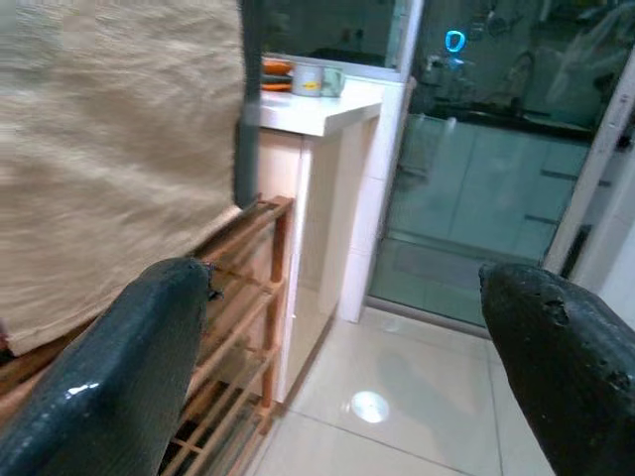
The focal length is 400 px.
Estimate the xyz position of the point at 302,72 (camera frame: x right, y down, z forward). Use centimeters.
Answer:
(-3.7, -40.1, 99.9)

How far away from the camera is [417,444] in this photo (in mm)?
1000

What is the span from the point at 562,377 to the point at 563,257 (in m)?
1.341

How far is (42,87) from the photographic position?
0.272 m

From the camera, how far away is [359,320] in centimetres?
143.9

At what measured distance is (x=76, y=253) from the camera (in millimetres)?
322

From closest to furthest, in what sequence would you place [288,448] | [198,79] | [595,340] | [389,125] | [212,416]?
[595,340] → [198,79] → [212,416] → [288,448] → [389,125]

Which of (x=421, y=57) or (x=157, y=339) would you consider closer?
(x=157, y=339)

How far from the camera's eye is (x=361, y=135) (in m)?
1.088

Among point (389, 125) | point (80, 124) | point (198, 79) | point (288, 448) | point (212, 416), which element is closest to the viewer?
point (80, 124)

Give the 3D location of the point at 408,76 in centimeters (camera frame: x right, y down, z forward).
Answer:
(26.1, -45.0, 114.8)

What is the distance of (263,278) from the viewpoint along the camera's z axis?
816 millimetres

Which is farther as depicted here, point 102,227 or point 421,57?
point 421,57

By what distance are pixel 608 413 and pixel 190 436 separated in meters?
0.746

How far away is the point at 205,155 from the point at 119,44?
0.167 metres

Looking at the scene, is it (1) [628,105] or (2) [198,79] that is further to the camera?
(1) [628,105]

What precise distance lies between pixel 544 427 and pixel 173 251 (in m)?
0.414

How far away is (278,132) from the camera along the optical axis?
76.4cm

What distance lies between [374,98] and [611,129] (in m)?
0.637

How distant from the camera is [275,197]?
30.61 inches

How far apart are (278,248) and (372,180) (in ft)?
1.645

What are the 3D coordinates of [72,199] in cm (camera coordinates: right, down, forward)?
(-18.8, -2.6, 30.9)

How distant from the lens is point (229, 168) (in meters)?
0.542
